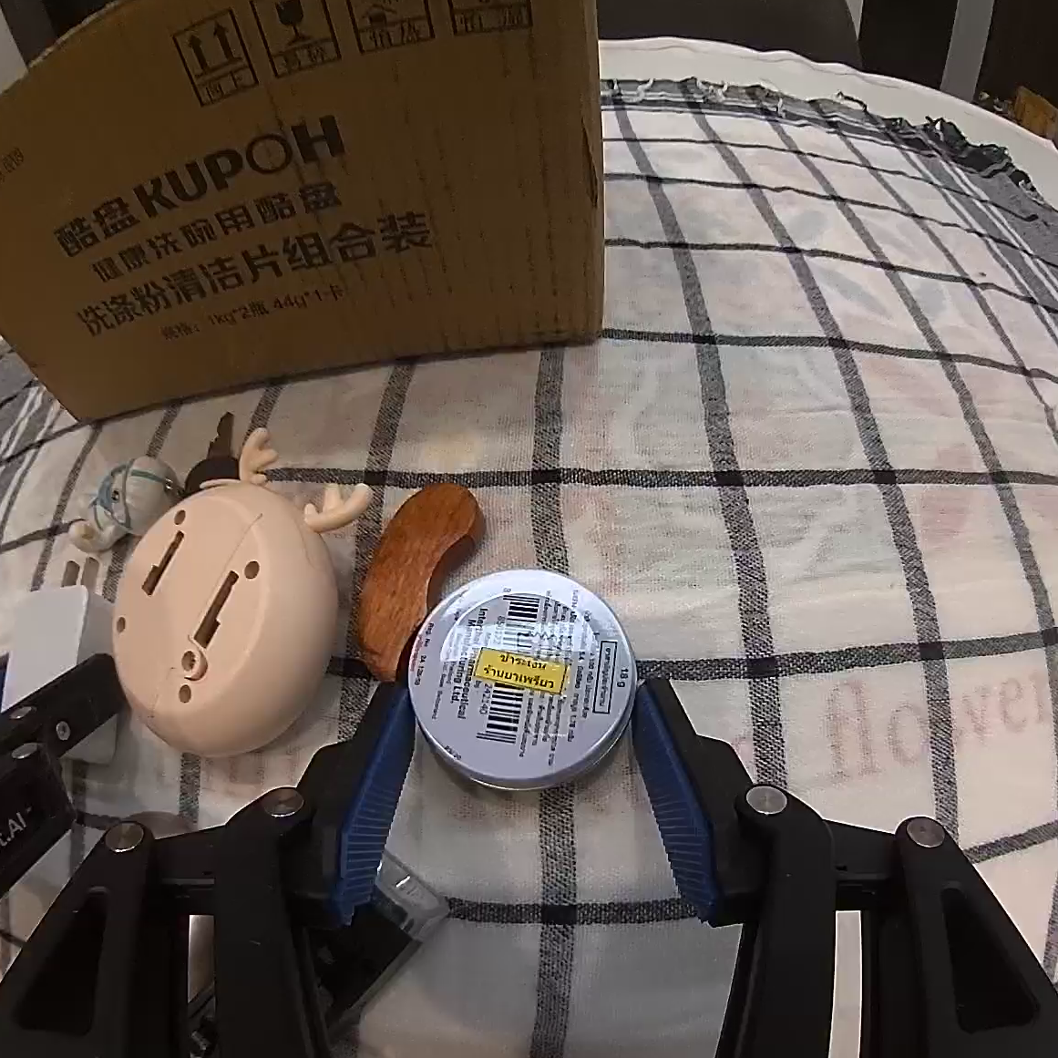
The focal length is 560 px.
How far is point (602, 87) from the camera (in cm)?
30.1
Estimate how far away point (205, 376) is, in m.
0.178
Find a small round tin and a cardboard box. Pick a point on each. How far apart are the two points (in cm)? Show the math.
Small round tin: pixel (524, 680), depth ≈ 11.4 cm
Cardboard box: pixel (327, 141), depth ≈ 10.1 cm
Difference in the image plane ≈ 13.2 cm
Depth difference = 11.4 - 10.1 = 1.3 cm
Straight-line distance = sqrt(difference in the image plane^2 + depth difference^2) = sqrt(13.2^2 + 1.3^2) = 13.3 cm
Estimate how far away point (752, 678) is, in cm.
12.7
